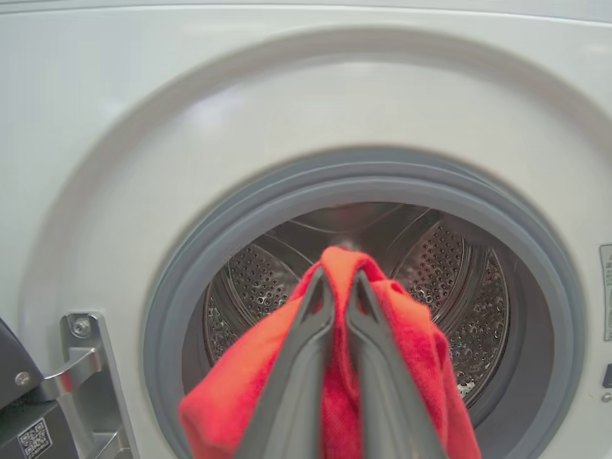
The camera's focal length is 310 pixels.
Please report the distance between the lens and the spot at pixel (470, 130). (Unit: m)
0.160
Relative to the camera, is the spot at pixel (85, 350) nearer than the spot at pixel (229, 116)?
No.
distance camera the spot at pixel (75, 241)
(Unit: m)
0.193
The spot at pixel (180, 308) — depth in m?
0.198
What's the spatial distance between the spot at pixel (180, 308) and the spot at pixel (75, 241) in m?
0.070
